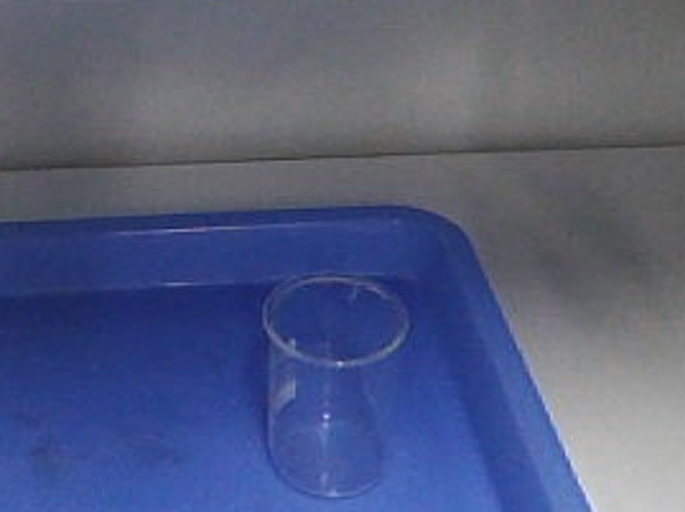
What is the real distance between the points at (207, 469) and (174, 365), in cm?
7.0
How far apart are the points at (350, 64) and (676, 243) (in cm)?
21.0
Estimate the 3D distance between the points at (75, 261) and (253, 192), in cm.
13.5
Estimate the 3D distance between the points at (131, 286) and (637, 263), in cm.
26.9
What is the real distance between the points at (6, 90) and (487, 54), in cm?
28.8
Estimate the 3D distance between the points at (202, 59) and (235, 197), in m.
0.085
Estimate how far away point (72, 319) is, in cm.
61.2
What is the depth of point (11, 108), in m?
0.745
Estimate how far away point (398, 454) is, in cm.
53.2
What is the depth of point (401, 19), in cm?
73.9
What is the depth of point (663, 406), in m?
0.571
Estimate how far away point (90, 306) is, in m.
0.627
